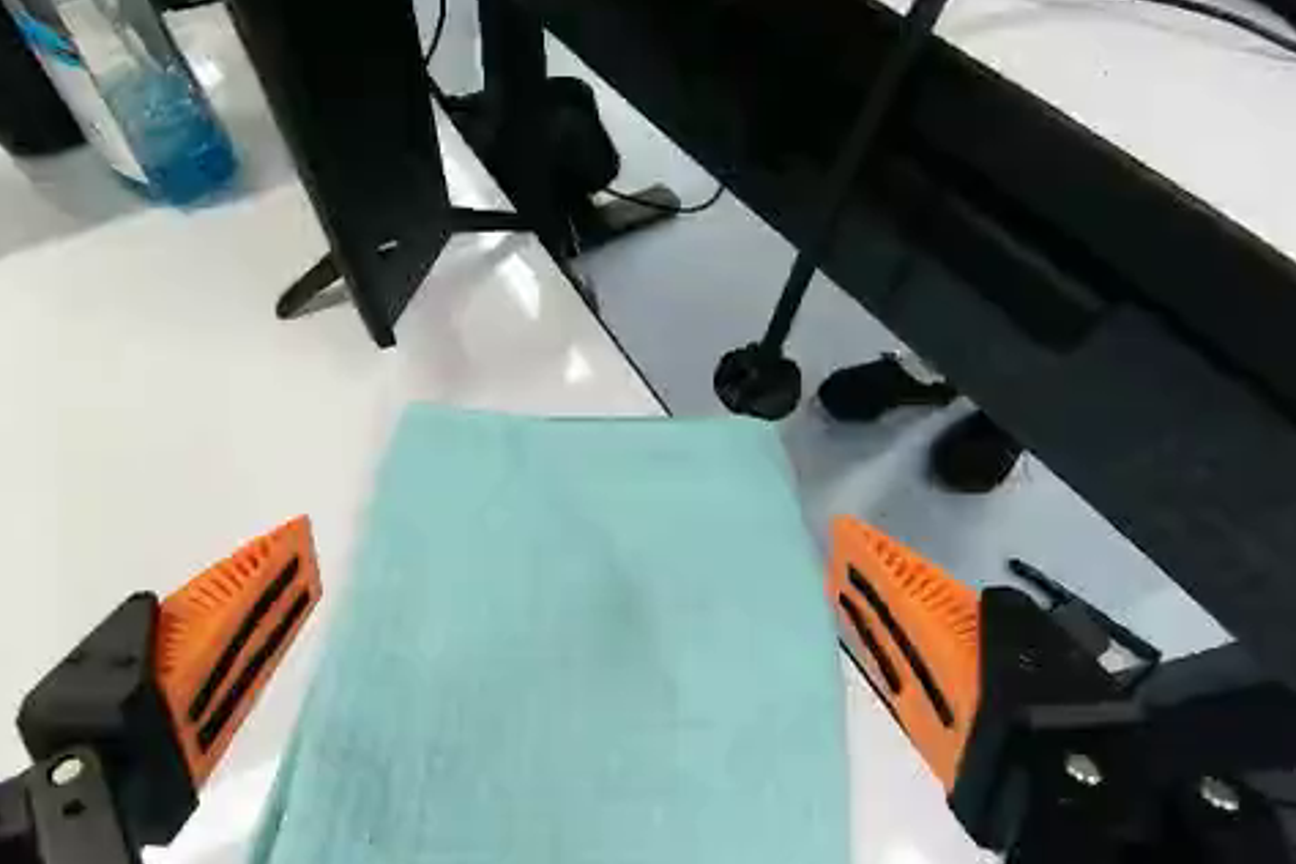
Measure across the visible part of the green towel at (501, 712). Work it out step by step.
True span ≈ 19.6 cm
Edge pixels: (304, 712), (840, 712)
Span in the image = 840 − 304 = 536 px
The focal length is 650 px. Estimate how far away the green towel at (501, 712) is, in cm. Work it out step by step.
Depth = focal length × true span / span in the image = 650 × 19.6 / 536 = 23.8 cm
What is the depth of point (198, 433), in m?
0.317
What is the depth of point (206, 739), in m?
0.129
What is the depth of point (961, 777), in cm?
11.9
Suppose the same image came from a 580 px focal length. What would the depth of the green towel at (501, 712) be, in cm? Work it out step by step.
Depth = focal length × true span / span in the image = 580 × 19.6 / 536 = 21.2 cm
